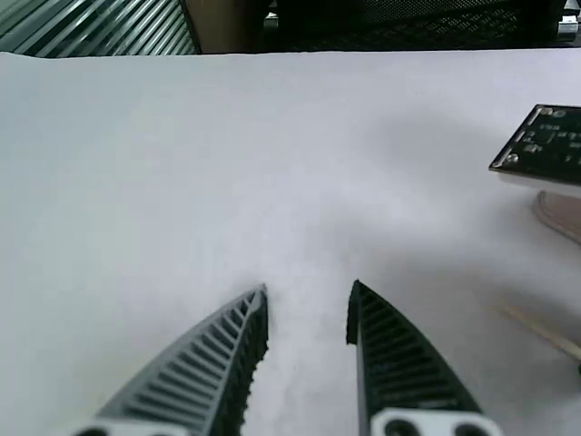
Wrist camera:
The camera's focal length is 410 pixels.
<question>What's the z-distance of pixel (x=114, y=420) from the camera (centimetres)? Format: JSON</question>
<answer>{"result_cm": 7.8}</answer>
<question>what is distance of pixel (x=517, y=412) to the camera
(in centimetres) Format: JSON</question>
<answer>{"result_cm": 18.3}</answer>
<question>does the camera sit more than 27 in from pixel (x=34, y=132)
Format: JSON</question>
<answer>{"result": false}</answer>
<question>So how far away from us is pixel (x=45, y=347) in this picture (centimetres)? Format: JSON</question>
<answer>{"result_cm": 22.9}</answer>
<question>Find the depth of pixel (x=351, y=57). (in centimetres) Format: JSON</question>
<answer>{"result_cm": 37.9}</answer>
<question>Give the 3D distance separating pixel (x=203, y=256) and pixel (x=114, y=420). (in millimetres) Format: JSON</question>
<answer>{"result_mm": 177}</answer>
